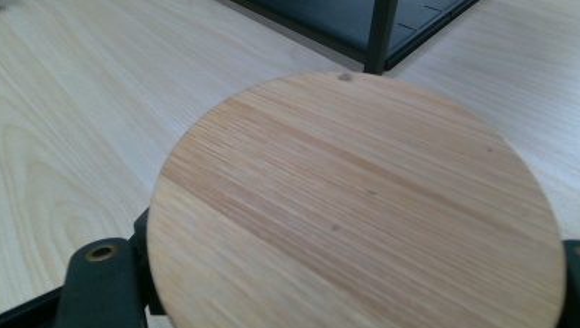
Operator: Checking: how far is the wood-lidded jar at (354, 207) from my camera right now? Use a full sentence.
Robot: From the viewpoint of this photo, the wood-lidded jar at (354, 207) is 5.7 centimeters away.
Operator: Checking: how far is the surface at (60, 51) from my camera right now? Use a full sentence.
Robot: From the viewpoint of this photo, the surface at (60, 51) is 24.7 centimeters away.
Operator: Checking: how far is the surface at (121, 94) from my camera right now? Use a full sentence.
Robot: From the viewpoint of this photo, the surface at (121, 94) is 21.1 centimeters away.
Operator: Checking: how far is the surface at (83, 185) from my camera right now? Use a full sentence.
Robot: From the viewpoint of this photo, the surface at (83, 185) is 16.5 centimeters away.
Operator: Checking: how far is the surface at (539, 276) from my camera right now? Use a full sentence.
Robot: From the viewpoint of this photo, the surface at (539, 276) is 5.0 centimeters away.
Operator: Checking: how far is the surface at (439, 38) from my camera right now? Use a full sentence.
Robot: From the viewpoint of this photo, the surface at (439, 38) is 24.4 centimeters away.
